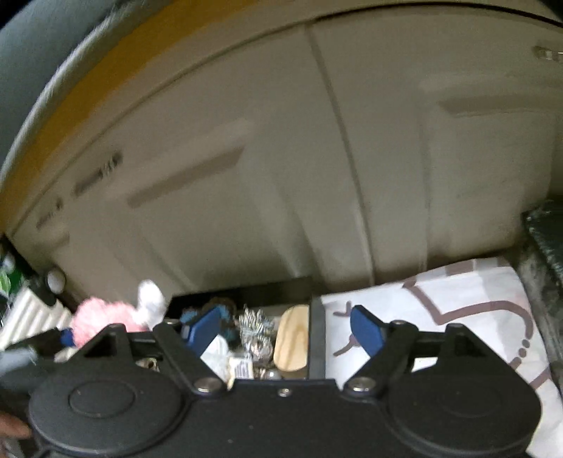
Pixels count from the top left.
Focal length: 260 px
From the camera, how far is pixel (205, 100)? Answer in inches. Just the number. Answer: 7.6
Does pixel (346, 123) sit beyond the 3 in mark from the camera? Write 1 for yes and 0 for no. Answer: 1
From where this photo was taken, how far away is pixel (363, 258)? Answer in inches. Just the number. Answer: 11.6
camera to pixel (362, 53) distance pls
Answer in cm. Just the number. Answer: 15.5
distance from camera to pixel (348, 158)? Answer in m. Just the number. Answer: 0.219
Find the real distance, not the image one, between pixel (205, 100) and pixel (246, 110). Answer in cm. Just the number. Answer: 3.8
